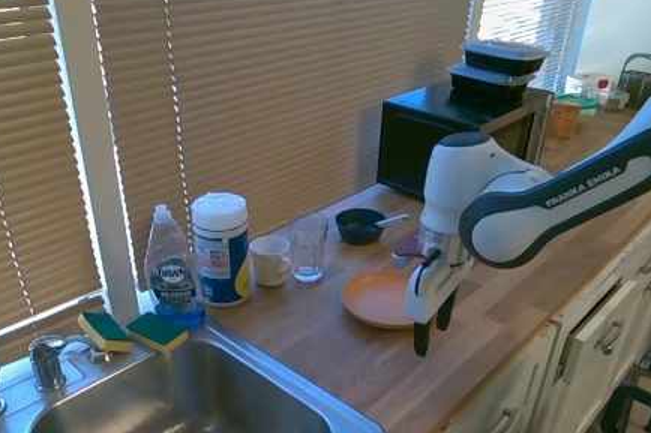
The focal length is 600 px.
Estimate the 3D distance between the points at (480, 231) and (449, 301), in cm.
28.4
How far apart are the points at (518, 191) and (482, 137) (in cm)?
11.6
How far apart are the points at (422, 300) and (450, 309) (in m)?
0.168
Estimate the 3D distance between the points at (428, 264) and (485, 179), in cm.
13.8
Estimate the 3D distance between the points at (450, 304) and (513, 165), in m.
0.283
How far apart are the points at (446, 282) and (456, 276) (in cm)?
4.7
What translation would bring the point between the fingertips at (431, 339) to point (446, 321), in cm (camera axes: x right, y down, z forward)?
2.9, -2.9, 1.5
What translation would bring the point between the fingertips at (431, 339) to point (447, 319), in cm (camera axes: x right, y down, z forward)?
3.1, -3.1, 1.2
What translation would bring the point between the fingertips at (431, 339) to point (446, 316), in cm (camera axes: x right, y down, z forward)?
2.8, -3.7, 1.1
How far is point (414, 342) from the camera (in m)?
0.957
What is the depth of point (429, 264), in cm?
86.2
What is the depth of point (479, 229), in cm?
73.4
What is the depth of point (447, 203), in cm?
82.8
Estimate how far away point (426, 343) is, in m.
0.946
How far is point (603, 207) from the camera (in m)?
0.670
